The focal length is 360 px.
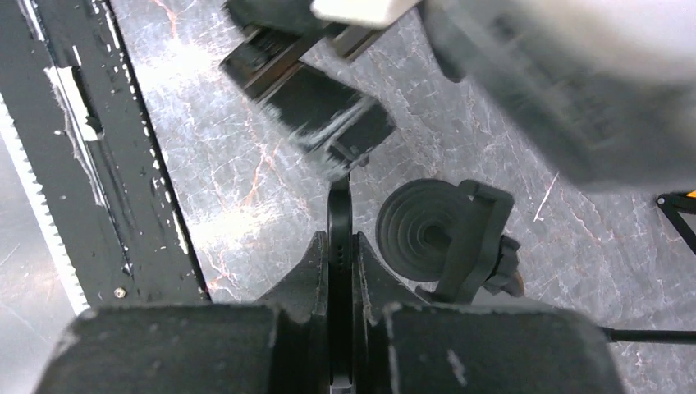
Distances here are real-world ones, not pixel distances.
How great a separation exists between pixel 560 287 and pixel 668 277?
0.140 metres

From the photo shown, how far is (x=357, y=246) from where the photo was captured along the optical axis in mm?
122

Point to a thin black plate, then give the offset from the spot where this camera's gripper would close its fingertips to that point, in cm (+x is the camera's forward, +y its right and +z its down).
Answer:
(338, 206), offset (-3.8, -0.1, -1.4)

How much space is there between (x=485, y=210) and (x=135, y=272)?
34.7cm

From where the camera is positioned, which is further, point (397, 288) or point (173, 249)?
point (173, 249)

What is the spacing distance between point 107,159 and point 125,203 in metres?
0.047

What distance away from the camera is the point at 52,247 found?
352mm

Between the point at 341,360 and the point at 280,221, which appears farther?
the point at 280,221

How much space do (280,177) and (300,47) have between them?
0.255 meters

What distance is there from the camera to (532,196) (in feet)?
1.301

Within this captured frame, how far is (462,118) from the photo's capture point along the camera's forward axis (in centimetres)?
37.6

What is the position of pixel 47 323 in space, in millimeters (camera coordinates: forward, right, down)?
(363, -308, 129)

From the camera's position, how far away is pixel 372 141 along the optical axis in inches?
3.38

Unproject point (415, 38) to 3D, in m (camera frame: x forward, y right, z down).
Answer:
(0.359, 0.070, -0.162)

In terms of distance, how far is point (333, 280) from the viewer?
96 mm

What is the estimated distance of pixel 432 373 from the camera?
0.100ft

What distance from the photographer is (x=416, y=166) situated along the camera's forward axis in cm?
37.9

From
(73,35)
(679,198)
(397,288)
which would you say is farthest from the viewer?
(679,198)
